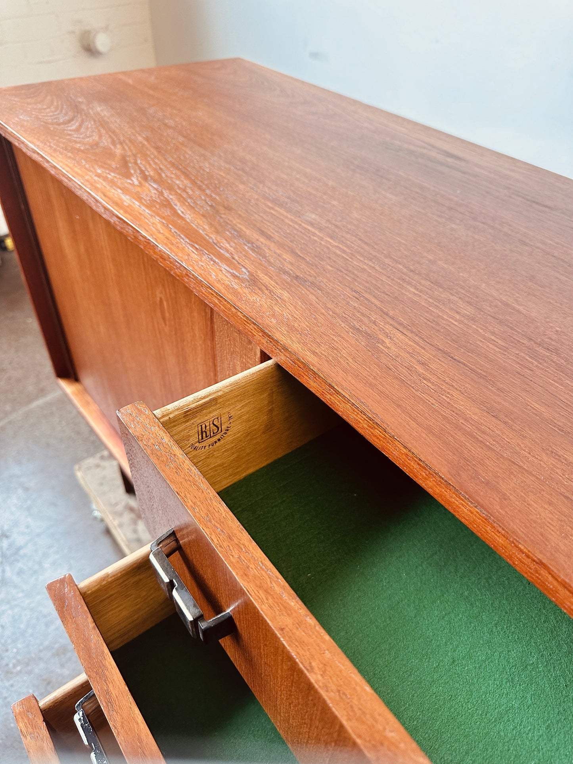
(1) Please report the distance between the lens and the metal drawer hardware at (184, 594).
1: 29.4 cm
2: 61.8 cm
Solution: 2
